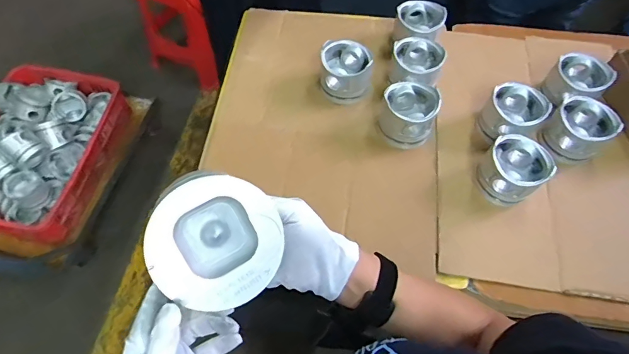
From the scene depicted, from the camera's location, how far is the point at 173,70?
6.351ft

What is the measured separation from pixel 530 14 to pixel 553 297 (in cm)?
97.4

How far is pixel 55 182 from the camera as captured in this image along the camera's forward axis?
134.8cm

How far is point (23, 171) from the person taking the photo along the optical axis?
4.255 feet

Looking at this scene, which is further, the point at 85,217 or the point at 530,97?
the point at 85,217

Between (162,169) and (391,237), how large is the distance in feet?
4.179

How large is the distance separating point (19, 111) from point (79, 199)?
0.369 m

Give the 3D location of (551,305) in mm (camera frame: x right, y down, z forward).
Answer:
(388, 209, 685)

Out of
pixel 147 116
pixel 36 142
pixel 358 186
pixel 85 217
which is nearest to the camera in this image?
pixel 358 186

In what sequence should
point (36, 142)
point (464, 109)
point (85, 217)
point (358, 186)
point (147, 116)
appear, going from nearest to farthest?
point (358, 186), point (464, 109), point (36, 142), point (85, 217), point (147, 116)

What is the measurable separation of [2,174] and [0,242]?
0.224 m

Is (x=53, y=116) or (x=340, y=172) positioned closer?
(x=340, y=172)

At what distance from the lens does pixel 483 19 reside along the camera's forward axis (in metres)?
1.479

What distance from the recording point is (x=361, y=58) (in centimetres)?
84.4

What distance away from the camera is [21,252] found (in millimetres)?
1339

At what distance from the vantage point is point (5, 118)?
4.649 ft

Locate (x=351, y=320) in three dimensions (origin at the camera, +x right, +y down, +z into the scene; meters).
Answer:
(0.038, 0.146, 0.429)

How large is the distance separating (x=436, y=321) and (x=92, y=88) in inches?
60.64

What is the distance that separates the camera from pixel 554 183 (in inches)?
37.09

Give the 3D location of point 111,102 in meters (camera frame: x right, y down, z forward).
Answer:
(-0.735, -0.270, 1.517)

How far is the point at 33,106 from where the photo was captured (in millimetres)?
1416

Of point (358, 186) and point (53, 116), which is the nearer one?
point (358, 186)

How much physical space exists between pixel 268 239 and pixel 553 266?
602 mm
